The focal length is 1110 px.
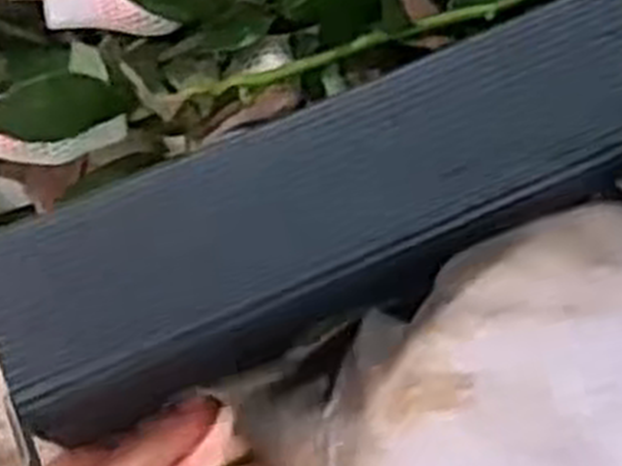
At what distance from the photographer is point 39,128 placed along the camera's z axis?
41.5 centimetres

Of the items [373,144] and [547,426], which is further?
[373,144]

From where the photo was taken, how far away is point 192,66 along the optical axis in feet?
1.52

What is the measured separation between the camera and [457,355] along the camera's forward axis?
264 mm

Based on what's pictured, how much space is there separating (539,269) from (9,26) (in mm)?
322

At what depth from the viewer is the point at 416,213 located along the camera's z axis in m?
0.31

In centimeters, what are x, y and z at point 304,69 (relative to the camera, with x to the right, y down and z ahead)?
(-0.3, -6.9, 46.7)

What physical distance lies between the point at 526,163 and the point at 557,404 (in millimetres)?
85

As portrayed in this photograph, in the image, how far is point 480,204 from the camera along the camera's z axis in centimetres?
30.5

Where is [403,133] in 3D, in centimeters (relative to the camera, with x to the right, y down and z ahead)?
(2.6, -2.8, 31.8)

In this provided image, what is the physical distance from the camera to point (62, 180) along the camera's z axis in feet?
1.59

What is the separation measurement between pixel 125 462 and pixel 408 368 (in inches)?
4.57

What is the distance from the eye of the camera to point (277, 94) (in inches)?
18.42

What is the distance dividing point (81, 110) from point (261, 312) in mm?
157

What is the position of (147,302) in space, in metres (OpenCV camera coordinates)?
(-0.044, 0.019, 0.300)

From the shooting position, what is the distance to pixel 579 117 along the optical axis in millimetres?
318

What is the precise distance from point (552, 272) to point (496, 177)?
0.151 feet

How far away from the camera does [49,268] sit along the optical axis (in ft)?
0.98

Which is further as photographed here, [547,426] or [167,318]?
[167,318]

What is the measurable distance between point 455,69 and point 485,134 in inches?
0.92
